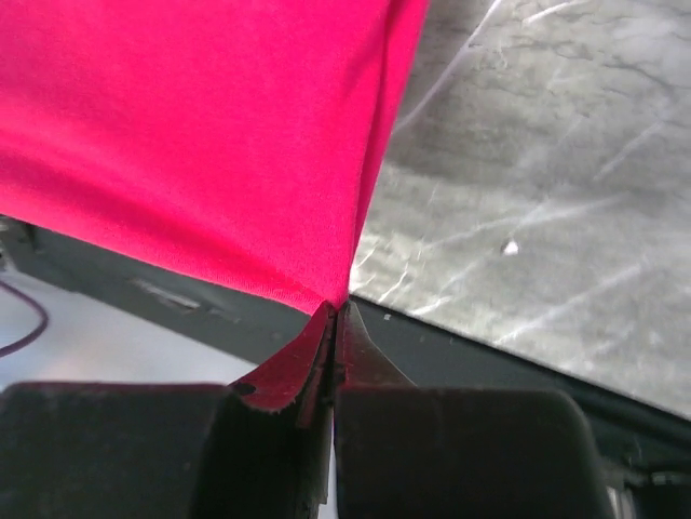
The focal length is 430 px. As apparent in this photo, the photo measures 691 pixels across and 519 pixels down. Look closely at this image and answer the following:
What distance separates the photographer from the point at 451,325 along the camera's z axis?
26.1cm

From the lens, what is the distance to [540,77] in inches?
6.34

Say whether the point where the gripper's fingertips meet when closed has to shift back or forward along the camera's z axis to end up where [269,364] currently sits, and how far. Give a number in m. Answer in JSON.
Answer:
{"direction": "back", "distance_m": 0.059}

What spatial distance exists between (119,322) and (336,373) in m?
0.390

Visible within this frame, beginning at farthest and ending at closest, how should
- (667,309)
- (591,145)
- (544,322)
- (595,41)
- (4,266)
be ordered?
1. (4,266)
2. (544,322)
3. (667,309)
4. (591,145)
5. (595,41)

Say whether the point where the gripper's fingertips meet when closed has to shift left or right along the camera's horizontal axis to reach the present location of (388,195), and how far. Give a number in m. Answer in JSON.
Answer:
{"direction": "right", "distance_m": 0.023}

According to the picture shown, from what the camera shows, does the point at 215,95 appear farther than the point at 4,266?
No

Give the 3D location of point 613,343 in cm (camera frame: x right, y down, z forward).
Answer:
(14.1, 4.7, 22.9)

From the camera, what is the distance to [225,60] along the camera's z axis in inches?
6.37

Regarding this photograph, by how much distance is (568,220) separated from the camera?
0.193 meters

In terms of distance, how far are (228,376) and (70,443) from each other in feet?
1.221

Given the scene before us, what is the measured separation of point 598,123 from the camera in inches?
6.46

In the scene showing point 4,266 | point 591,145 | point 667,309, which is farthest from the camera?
point 4,266

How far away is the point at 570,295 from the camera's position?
0.718ft

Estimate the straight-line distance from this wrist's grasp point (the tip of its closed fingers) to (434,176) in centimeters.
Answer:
8.9

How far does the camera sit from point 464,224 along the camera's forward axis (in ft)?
0.698

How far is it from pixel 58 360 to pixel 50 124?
1.028 ft

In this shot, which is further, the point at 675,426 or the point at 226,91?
the point at 675,426

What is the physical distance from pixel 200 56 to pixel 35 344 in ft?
1.336

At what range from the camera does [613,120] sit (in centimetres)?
16.2

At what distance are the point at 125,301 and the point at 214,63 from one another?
27.0 centimetres

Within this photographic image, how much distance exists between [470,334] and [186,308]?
0.220 meters

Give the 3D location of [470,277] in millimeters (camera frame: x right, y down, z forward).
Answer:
(64, 11, 233)

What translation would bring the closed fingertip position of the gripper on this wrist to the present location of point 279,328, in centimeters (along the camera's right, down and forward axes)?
(-5.0, 3.4, 16.6)

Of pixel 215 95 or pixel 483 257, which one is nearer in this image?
pixel 215 95

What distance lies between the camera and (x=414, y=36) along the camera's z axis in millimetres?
153

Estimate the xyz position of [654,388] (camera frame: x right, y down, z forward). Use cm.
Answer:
(17.2, 7.5, 23.9)
